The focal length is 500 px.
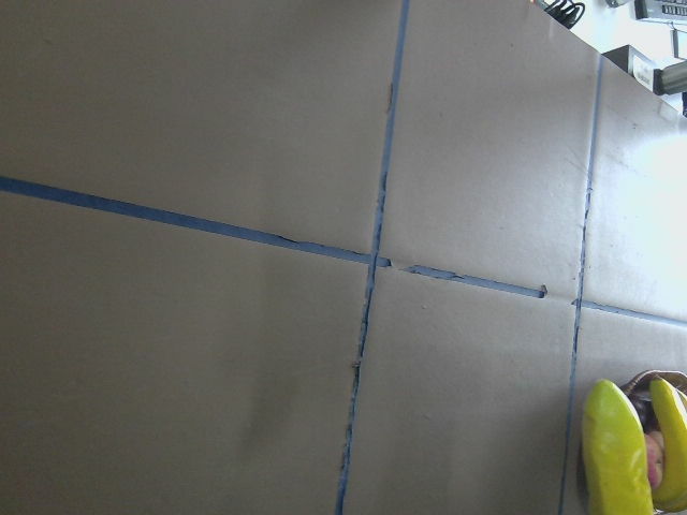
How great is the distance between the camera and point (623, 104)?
2.734 feet

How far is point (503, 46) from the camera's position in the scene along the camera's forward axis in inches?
25.79

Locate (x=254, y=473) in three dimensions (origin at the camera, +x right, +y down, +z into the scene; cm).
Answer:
(-8.0, 19.1, 44.7)

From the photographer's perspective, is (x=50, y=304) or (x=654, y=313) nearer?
(x=50, y=304)

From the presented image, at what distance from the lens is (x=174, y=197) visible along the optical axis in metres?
0.411

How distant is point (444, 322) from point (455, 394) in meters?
0.088

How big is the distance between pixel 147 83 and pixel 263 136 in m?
0.106

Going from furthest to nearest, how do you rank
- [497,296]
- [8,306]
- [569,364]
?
[569,364], [497,296], [8,306]

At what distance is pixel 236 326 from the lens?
1.443 feet

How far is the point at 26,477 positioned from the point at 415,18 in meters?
0.569

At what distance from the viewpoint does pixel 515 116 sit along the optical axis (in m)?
0.668

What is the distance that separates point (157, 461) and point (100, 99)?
11.33 inches

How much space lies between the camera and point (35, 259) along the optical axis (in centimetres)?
35.5

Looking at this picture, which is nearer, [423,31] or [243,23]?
[243,23]

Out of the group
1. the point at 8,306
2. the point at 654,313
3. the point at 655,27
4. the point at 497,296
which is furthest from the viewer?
the point at 655,27

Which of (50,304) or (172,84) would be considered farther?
(172,84)

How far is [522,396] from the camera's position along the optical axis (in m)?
0.667

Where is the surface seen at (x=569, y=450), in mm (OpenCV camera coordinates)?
(329, 277, 727)

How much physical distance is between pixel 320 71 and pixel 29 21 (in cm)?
24.5

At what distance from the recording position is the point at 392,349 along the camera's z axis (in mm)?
541

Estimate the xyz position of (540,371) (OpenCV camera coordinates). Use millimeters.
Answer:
(272, 154, 691)

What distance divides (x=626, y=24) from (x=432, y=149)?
2.538 ft

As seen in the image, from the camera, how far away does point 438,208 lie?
0.584m
